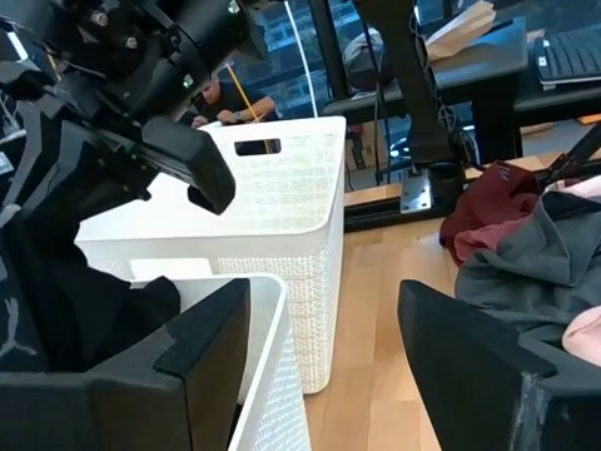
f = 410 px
| sensor-to-surface at <354, 239> distance | 726 millimetres |
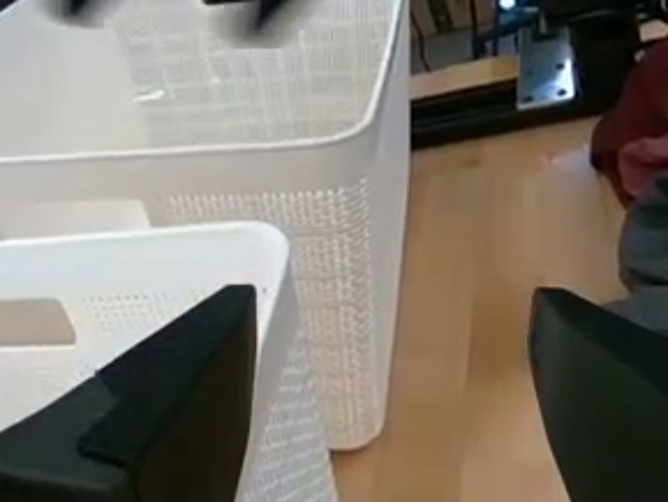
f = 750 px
| sensor-to-surface at <477, 357> distance | 483 millimetres |
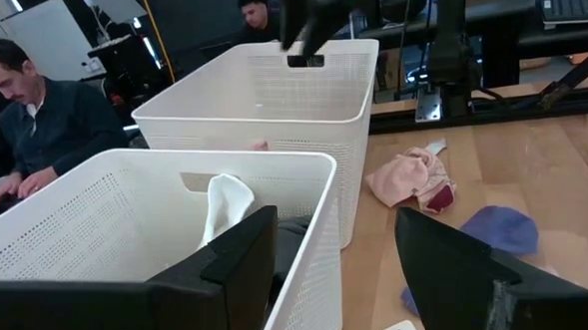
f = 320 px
| sensor-to-surface at <166, 244> distance | 431 millimetres |
